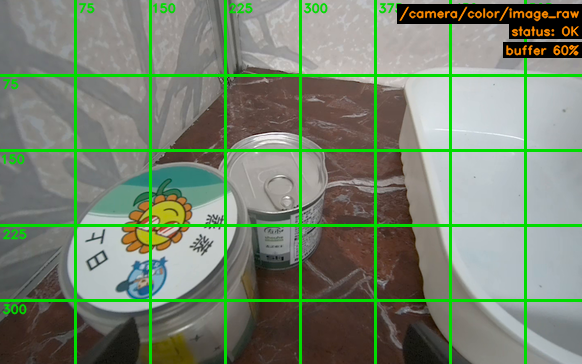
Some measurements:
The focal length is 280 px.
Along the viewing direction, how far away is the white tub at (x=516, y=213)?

24.5 centimetres.

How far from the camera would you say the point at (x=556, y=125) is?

28.1 centimetres.

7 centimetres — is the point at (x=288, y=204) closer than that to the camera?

No.

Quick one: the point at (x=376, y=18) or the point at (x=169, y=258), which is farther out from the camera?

The point at (x=376, y=18).

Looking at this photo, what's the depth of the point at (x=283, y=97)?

37.5 centimetres.

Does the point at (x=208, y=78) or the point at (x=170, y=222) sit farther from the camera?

The point at (x=208, y=78).

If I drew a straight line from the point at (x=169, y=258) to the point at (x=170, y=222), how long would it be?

1.8 centimetres.

